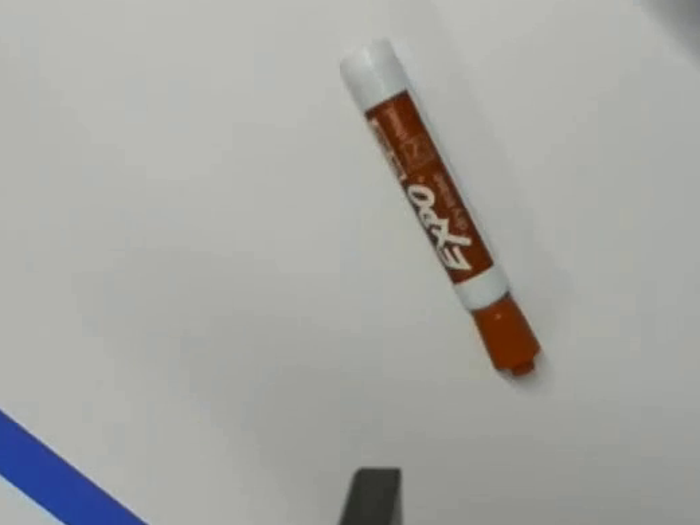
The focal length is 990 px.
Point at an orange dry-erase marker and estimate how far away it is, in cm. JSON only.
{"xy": [376, 77], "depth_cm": 32.7}
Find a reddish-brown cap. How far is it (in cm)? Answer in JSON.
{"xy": [513, 348], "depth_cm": 34.8}
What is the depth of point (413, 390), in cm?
36.7
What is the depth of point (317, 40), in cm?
32.8
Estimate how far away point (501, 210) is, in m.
0.342
